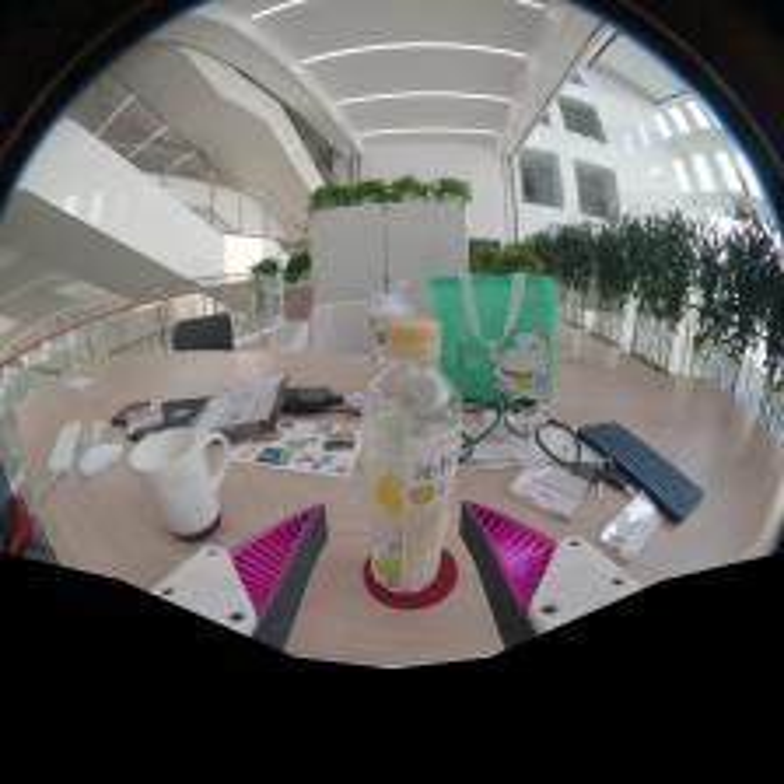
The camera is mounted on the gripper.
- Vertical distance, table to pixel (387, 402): 18 centimeters.
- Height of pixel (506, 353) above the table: 11 centimeters.
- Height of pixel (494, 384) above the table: 4 centimeters.
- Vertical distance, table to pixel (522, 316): 18 centimeters.
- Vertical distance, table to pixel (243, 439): 0 centimeters.
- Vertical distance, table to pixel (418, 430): 17 centimeters.
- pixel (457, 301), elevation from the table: 20 centimeters.
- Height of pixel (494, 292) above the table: 22 centimeters.
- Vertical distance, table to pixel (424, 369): 20 centimeters.
